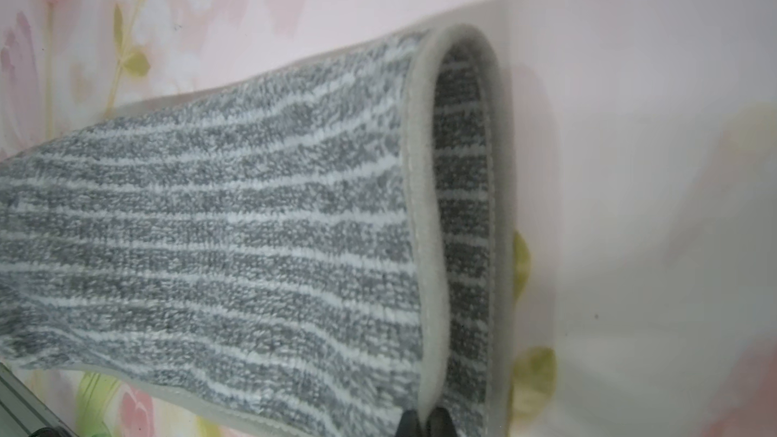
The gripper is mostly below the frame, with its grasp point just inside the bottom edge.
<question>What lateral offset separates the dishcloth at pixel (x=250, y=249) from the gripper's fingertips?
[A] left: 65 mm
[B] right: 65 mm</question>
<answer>A</answer>
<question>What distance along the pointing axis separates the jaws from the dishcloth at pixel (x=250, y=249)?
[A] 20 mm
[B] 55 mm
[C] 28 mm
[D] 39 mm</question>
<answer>B</answer>
